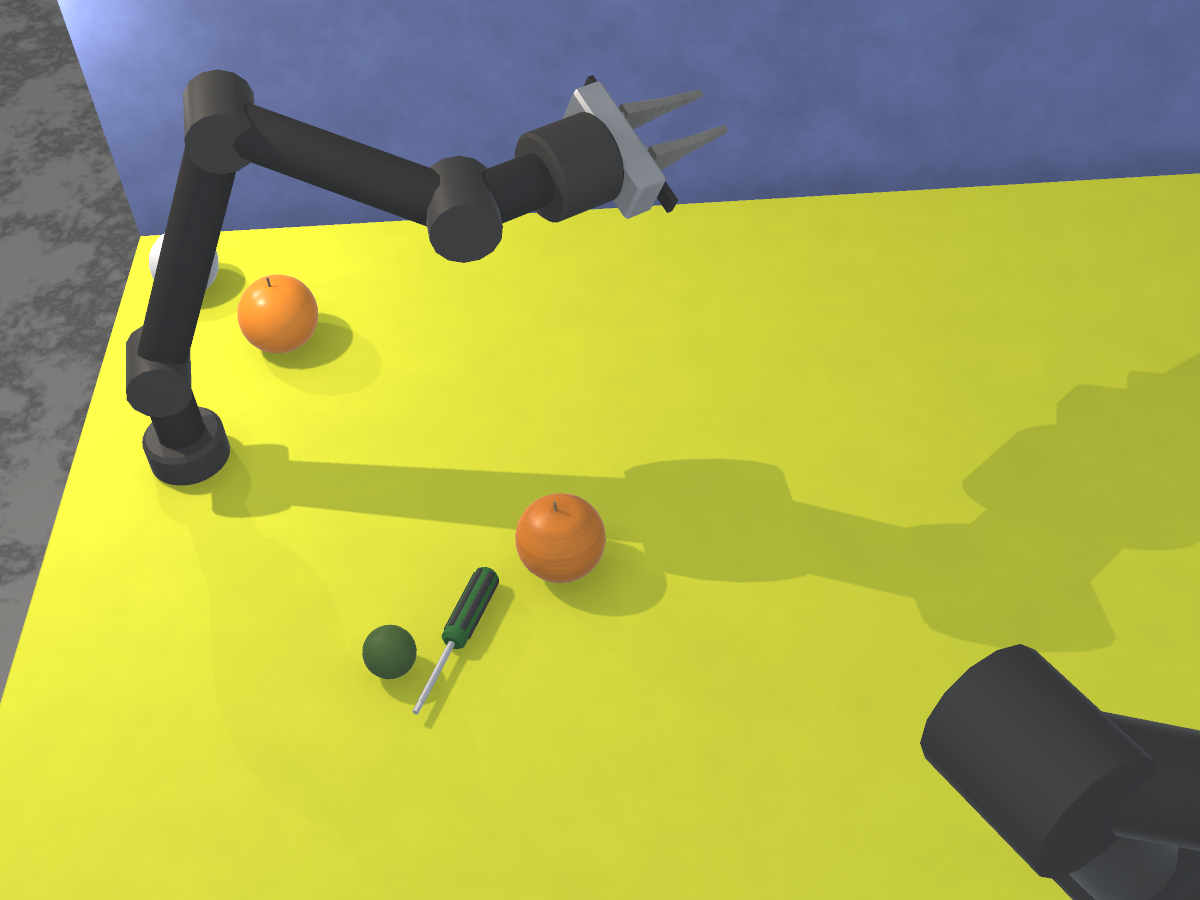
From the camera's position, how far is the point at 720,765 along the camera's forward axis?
1.390m

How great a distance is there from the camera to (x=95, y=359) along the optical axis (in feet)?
9.804

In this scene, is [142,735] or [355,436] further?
[355,436]

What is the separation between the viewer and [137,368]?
155.6 centimetres

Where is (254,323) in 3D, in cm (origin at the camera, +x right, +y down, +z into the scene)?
(-31.8, -11.6, 171.0)

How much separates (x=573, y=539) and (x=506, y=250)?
44.3cm

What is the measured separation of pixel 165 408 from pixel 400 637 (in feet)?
1.011

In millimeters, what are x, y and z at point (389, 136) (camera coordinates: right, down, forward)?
(-207, -309, 1832)

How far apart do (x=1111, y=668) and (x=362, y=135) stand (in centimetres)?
88.8

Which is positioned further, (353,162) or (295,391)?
(295,391)

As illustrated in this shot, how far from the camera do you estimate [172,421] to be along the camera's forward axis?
1.605m

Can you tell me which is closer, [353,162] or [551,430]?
[353,162]

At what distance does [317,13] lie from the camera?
1732 millimetres

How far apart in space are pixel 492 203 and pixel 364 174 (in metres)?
0.100

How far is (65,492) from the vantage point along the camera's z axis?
1.654m

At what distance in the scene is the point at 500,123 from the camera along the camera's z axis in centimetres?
181.8

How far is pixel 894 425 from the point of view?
1.615 meters

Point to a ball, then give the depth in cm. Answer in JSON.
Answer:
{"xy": [389, 651], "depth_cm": 144.6}
